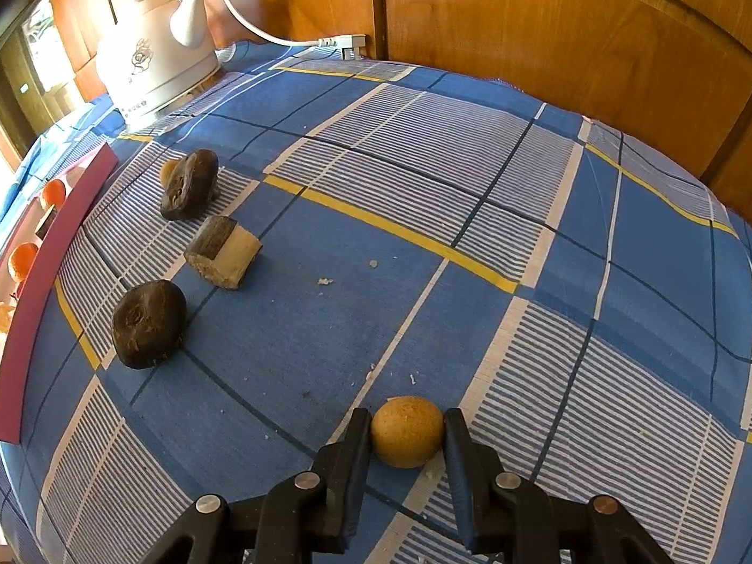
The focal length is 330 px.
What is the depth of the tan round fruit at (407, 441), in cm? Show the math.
Actual size ≈ 2.6 cm
Edge pixels: (407, 395), (407, 469)
Size in pixels = 469 − 395 = 74 px
Depth = focal length × actual size ÷ size in pixels = 330 × 2.6 ÷ 74 = 11.6 cm
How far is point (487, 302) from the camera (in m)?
0.14
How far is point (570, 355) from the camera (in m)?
0.13
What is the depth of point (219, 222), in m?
0.12
